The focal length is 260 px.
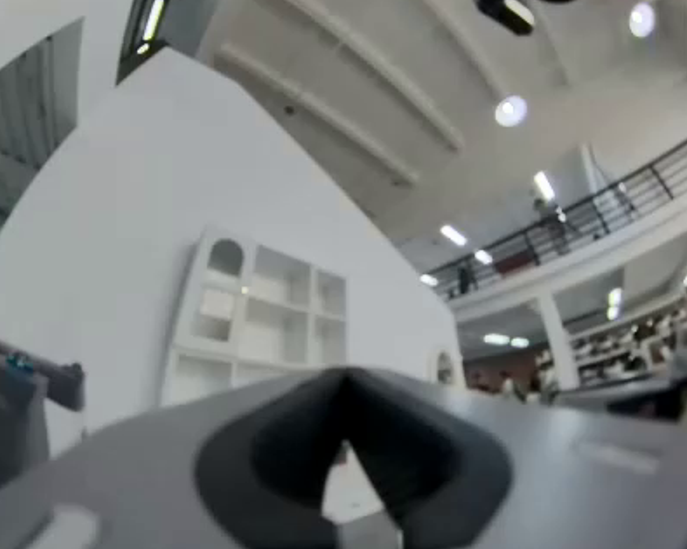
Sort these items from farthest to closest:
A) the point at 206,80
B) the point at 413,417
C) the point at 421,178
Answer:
the point at 421,178, the point at 206,80, the point at 413,417

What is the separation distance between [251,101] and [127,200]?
1612 mm

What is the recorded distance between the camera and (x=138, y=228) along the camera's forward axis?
119.3cm

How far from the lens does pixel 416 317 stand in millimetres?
2668

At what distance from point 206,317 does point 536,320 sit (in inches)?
283.93

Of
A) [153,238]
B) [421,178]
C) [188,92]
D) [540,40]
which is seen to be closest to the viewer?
[153,238]

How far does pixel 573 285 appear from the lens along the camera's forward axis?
11.643ft

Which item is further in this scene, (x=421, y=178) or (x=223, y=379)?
(x=421, y=178)

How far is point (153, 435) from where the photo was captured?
6.4 cm

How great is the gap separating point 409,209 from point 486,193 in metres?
2.07

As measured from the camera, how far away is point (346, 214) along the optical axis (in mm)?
2477

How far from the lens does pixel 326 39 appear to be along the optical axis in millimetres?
3601

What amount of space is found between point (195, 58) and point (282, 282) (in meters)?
3.60

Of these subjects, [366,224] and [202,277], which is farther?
[366,224]

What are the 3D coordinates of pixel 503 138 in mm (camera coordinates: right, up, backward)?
(3857, 3154, -5137)

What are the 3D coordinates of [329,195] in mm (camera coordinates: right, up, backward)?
(-132, 749, -2393)

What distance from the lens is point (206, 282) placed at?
1148 millimetres

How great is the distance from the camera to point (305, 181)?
2231mm

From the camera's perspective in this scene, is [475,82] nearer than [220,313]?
No

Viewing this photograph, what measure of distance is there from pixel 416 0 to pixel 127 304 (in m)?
5.63

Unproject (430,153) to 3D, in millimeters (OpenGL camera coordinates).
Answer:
(2231, 3028, -5995)

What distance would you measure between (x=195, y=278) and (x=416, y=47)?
5424mm

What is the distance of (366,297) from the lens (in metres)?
2.24
